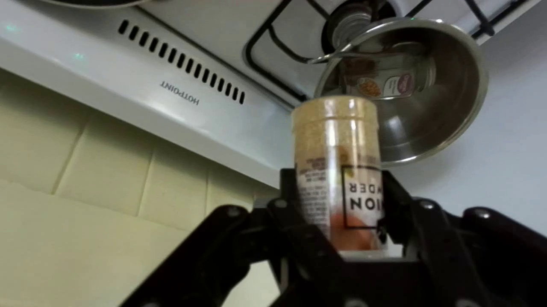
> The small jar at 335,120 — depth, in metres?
Approximately 0.147 m.
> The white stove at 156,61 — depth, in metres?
Approximately 0.340 m.
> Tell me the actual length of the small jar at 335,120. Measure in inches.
I'd say 2.8 in.
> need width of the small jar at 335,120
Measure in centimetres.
3.9 cm, roughly.
